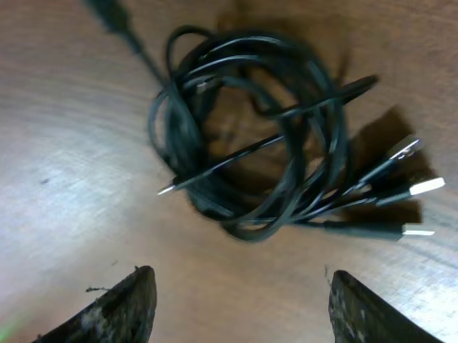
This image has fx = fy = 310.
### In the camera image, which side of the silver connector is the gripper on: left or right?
left

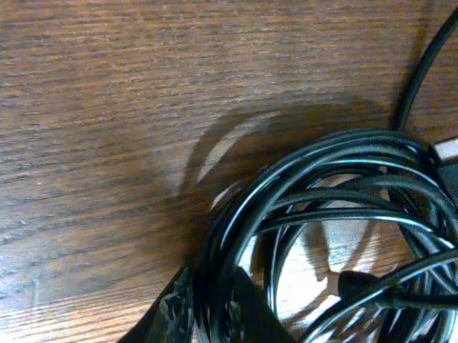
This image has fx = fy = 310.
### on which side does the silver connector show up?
right

